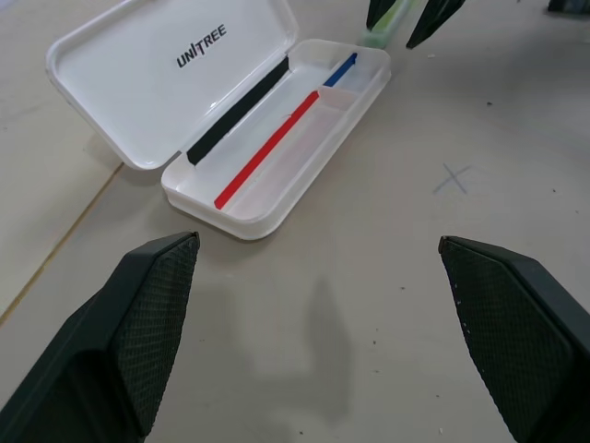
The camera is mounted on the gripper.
Between the light-green marker at column 384, row 29 and point column 348, row 298, which is at greater depth?
Answer:
The light-green marker at column 384, row 29.
Between point column 297, row 362 and point column 222, row 169, which is at greater depth?
Answer:
Point column 222, row 169.
Between point column 110, row 303 and point column 283, row 81, which is at greater depth?
Answer:
Point column 283, row 81.
Between point column 533, row 269 and point column 142, row 189, which is at greater depth?
Answer:
Point column 142, row 189.
Quick check: how far is point column 142, row 189 from the light-green marker at column 384, row 29? (in cm)
Answer:
Around 25.4 centimetres.
Give me the direct distance from point column 533, row 269 to point column 110, row 303. (in cm)
Answer:
Around 8.3 centimetres.
Not the pixel distance, the real one: how far is point column 222, row 169 from point column 297, row 362? (in cm)
Answer:
Around 14.3 centimetres.
